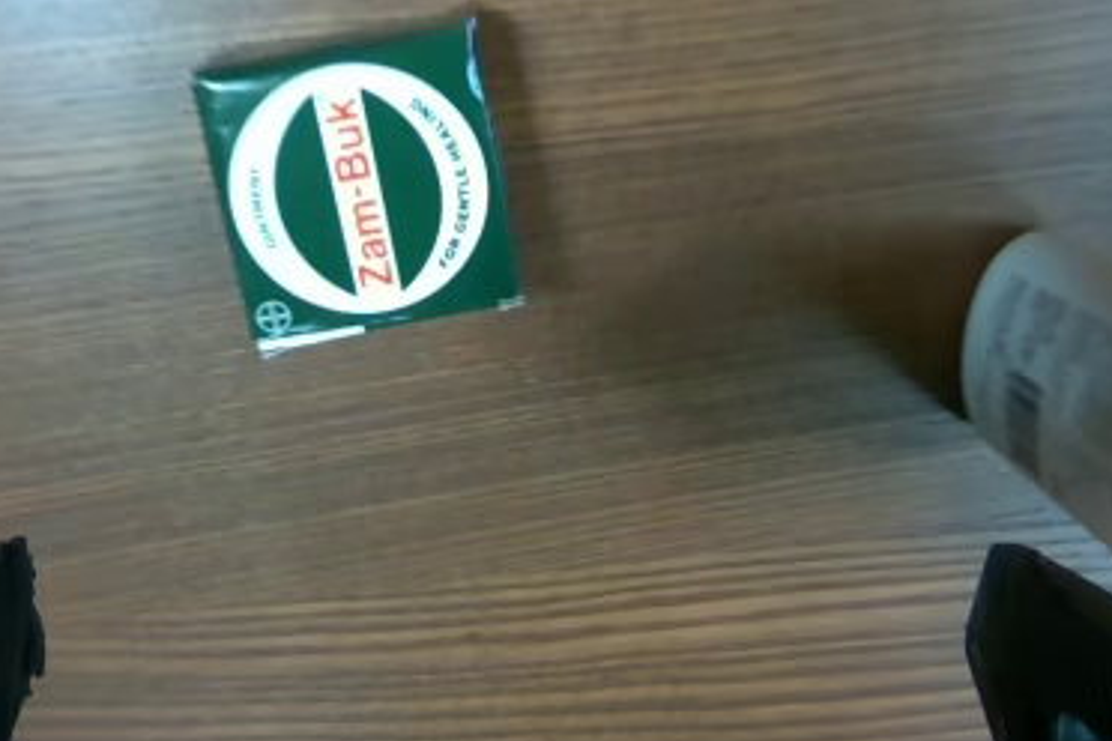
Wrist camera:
Measured across, the dark green box comes to 6.1 cm.
The depth of the dark green box is 20.8 cm.
